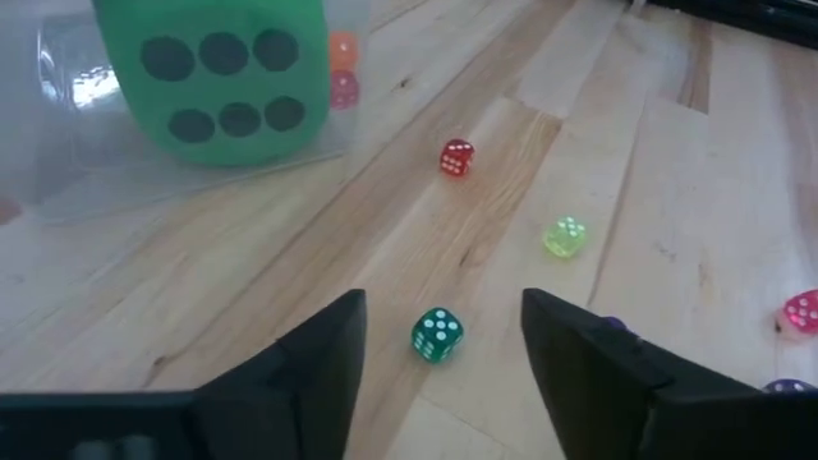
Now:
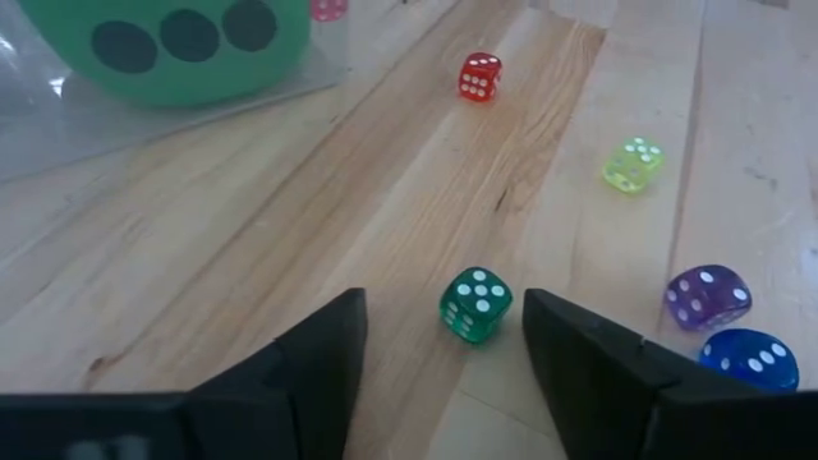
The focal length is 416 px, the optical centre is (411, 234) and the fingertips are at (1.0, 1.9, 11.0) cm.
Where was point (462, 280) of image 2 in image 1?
[428, 316]
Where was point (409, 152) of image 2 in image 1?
[398, 214]
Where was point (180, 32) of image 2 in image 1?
[234, 118]
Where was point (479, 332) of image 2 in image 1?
[438, 355]
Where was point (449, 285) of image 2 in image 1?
[419, 319]
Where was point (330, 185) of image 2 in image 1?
[336, 236]
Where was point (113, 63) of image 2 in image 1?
[180, 136]
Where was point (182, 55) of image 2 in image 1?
[232, 133]
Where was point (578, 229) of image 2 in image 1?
[520, 282]
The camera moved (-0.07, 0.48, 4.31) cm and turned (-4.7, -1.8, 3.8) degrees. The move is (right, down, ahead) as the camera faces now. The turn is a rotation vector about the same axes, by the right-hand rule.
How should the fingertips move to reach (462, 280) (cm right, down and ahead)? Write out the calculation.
In image 1: (428, 316)
Lens distortion: small
Corrected for the turn = (428, 316) rotated by (4.7, 1.8, -3.8) degrees = (445, 279)
Shift in x = 445 - 462 = -17 px
Pixels from centre = 445 - 411 = 34 px
Depth = (focal length * move right - pixels from centre * move ahead) / shift = (416 * (-0.07) - 34 * 4.31) / (-17) = (-29.12 - 146.54) / (-17) = -175.66 / (-17) = 10.3 cm
Right of the camera = (x - centre x) * depth / focal length = (462 - 411) * 10.3 / 416 = 1.3 cm
Down from the camera = (y - centre y) * depth / focal length = (280 - 234) * 10.3 / 416 = 1.1 cm
Offset = (right, down, depth) - fingertips = (1.3, 1.1, 10.3) - (1.0, 1.9, 11.0) = (0.3, -0.8, -0.7) cm
Between the fingers? yes
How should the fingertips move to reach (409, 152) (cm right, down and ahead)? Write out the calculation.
In image 1: (398, 214)
Lens distortion: small
Corrected for the turn = (398, 214) rotated by (4.7, 1.8, -3.8) degrees = (409, 180)
Shift in y = 180 - 152 = 28 px
Pixels from centre = 180 - 234 = -54 px
Depth = (focal length * move down - pixels from centre * move ahead) / shift = (416 * 0.48 - (-54) * 4.31) / 28 = (199.68 - (-232.74)) / 28 = 432.42 / 28 = 15.4 cm
Right of the camera = (x - centre x) * depth / focal length = (409 - 411) * 15.4 / 416 = -0.1 cm
Down from the camera = (y - centre y) * depth / focal length = (152 - 234) * 15.4 / 416 = -3.0 cm
Offset = (right, down, depth) - fingertips = (-0.1, -3.0, 15.4) - (1.0, 1.9, 11.0) = (-1.1, -4.9, 4.4) cm
Between the fingers? no
